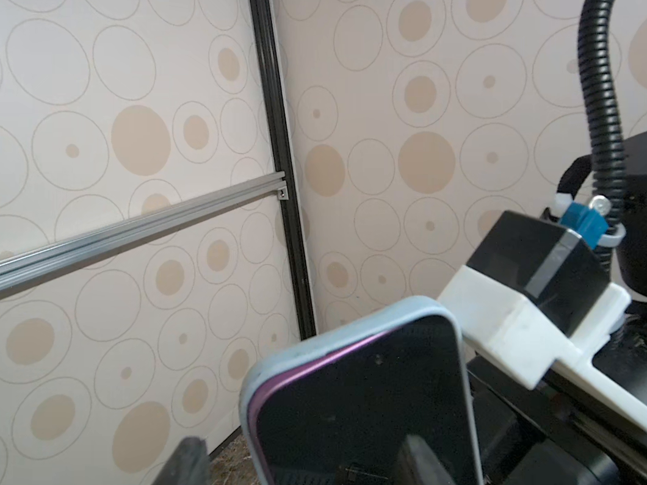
So which is further, the spot at pixel (31, 343) or the phone case at pixel (385, 316)?
a) the spot at pixel (31, 343)
b) the phone case at pixel (385, 316)
Answer: a
the spot at pixel (322, 222) vs the spot at pixel (104, 233), which is further away
a) the spot at pixel (322, 222)
b) the spot at pixel (104, 233)
Answer: a
I'm trying to figure out if the spot at pixel (566, 313) or the spot at pixel (359, 53) is closer to the camera. Which?
a) the spot at pixel (566, 313)
b) the spot at pixel (359, 53)
Answer: a
Of the spot at pixel (600, 159) and the spot at pixel (554, 270), which is a longer way from the camera?
a) the spot at pixel (554, 270)
b) the spot at pixel (600, 159)
Answer: b
